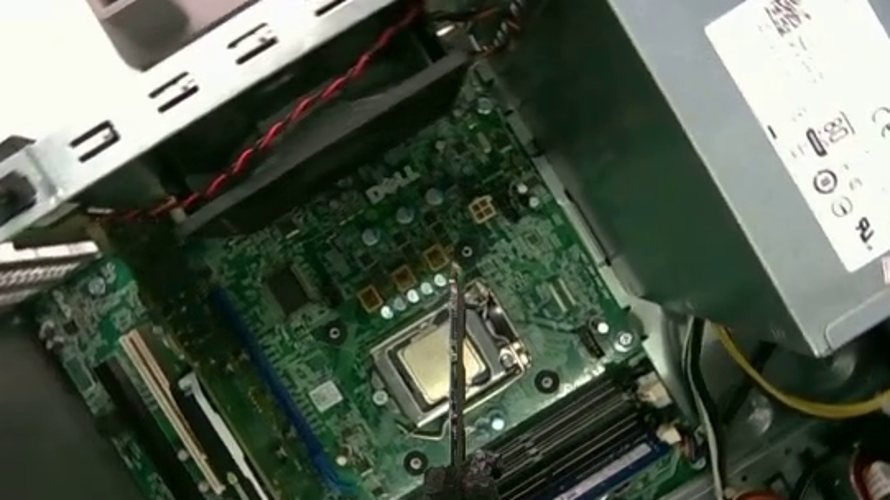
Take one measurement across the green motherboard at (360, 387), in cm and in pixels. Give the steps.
True size ~ 24.7 cm
Edges: (139, 484), (605, 280)
Size in pixels = sqrt((605 - 139)**2 + (484 - 280)**2) = 509 px
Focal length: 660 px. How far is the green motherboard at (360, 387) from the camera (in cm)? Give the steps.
Distance from the camera = focal length * true size / size in pixels = 660 * 24.7 / 509 = 32.0 cm
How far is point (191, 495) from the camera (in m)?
0.31
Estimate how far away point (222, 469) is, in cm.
24.5
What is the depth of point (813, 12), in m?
0.17
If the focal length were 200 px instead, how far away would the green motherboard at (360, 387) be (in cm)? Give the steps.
Distance from the camera = focal length * true size / size in pixels = 200 * 24.7 / 509 = 9.7 cm
